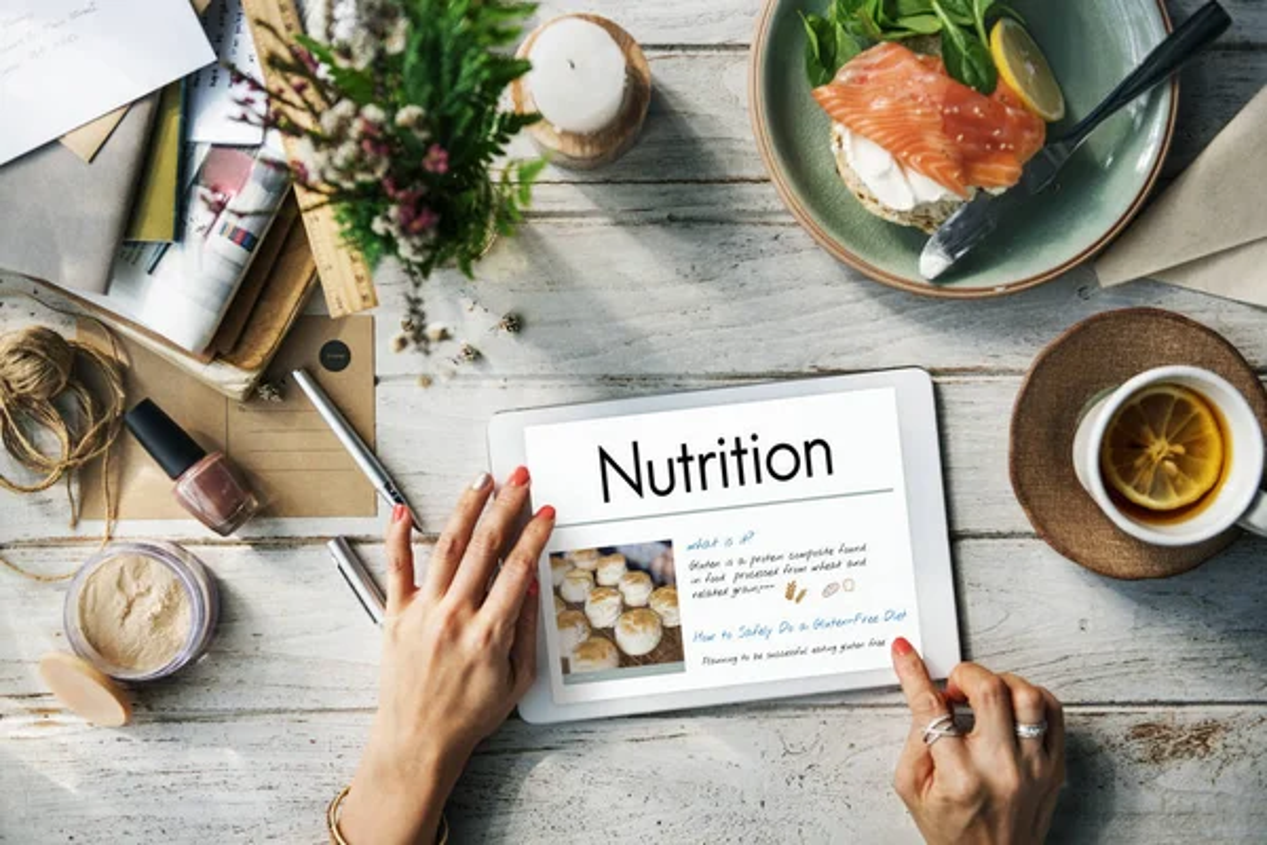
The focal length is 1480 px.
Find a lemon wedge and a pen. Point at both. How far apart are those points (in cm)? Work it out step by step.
Lemon wedge: pixel (1162, 448), depth ≈ 63.1 cm
Pen: pixel (353, 444), depth ≈ 67.0 cm
Difference in the image plane ≈ 35.1 cm
Depth difference = 67.0 - 63.1 = 3.9 cm
Distance = sqrt(difference in the image plane^2 + depth difference^2) = sqrt(35.1^2 + 3.9^2) = 35.3 cm
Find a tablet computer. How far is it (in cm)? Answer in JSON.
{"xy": [733, 543], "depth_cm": 67.4}
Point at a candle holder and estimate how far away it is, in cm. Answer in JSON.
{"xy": [598, 138], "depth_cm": 63.1}
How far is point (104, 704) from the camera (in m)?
0.669
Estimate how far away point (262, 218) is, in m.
0.644
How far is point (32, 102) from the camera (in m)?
0.637
